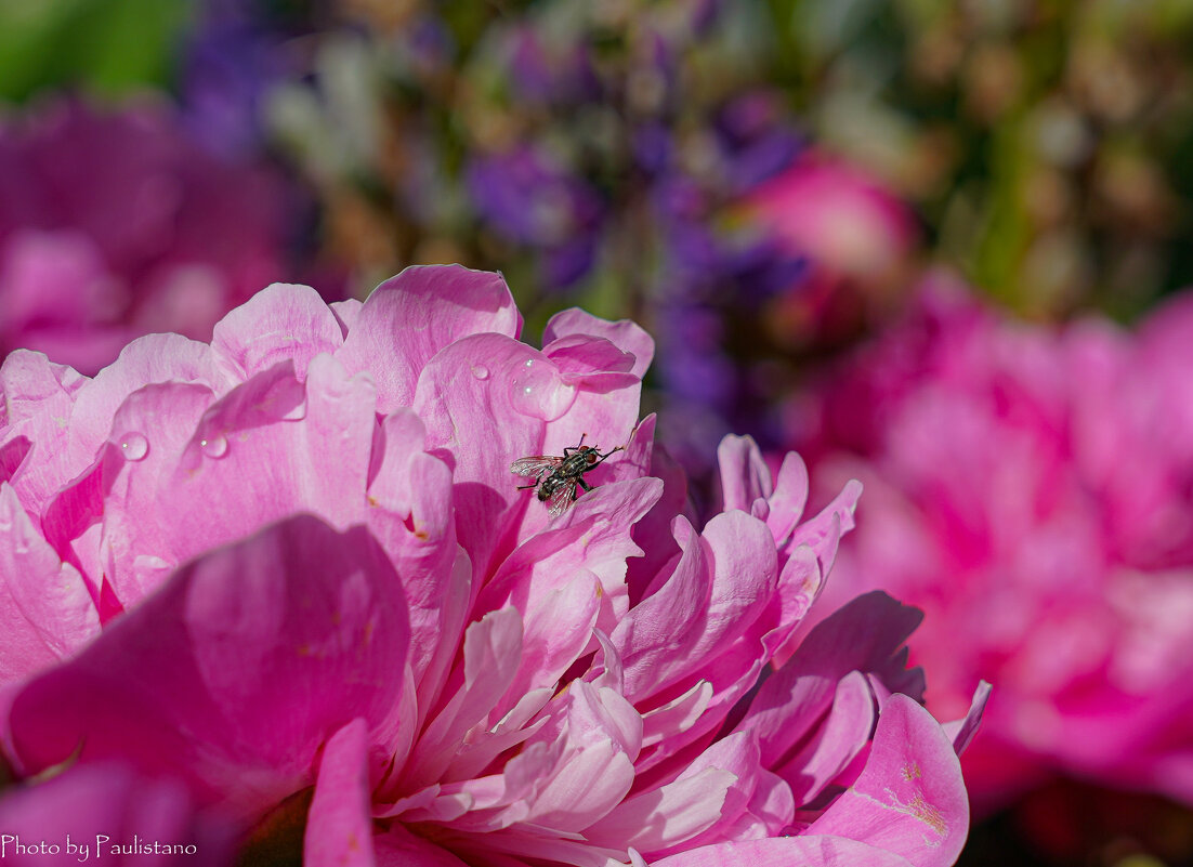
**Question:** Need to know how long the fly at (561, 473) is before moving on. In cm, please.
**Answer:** 1.1 cm

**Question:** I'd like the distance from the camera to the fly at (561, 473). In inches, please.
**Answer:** 6.4 in

